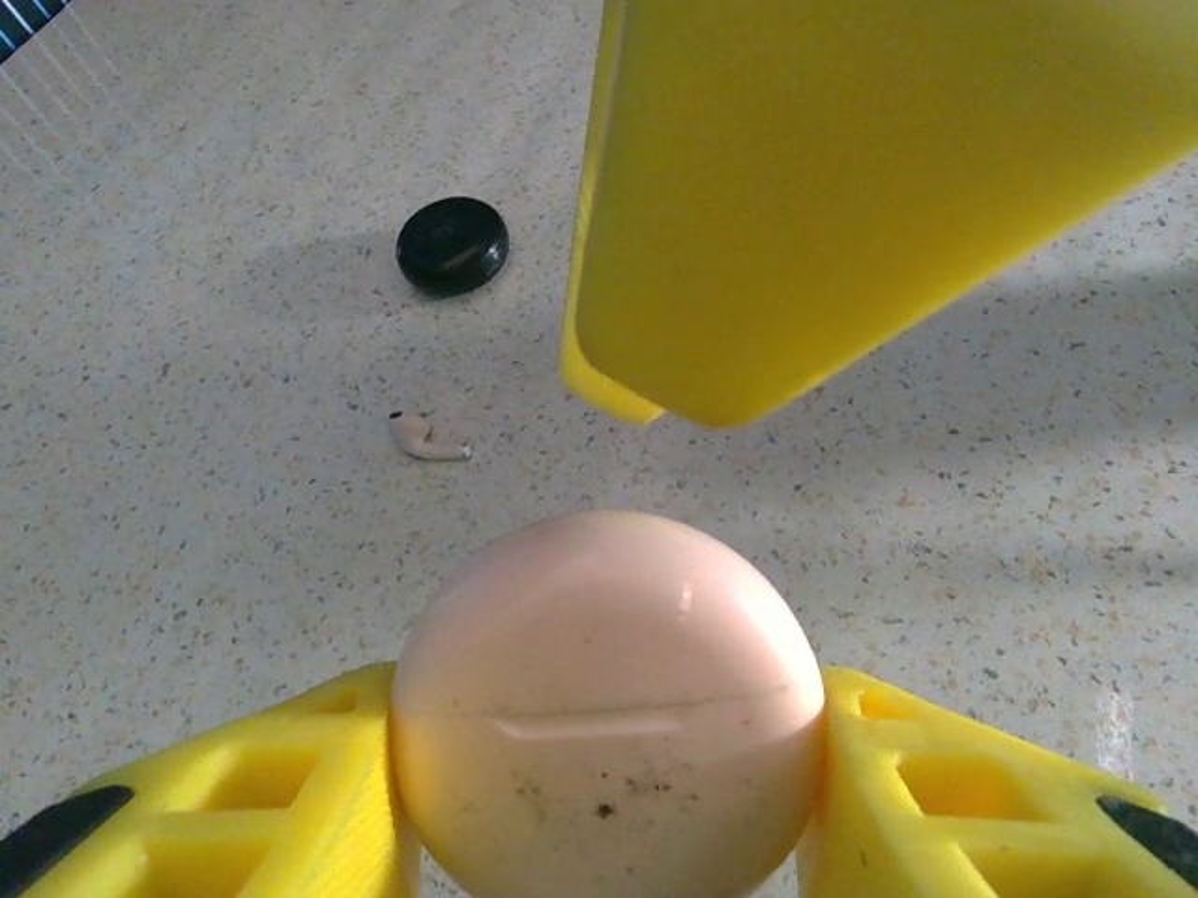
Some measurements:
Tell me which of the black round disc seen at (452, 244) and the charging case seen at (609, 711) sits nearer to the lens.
the charging case

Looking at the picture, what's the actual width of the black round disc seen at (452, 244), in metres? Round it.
0.05m

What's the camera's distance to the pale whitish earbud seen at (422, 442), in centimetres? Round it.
27cm

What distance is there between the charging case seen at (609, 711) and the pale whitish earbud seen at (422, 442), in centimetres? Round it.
22cm

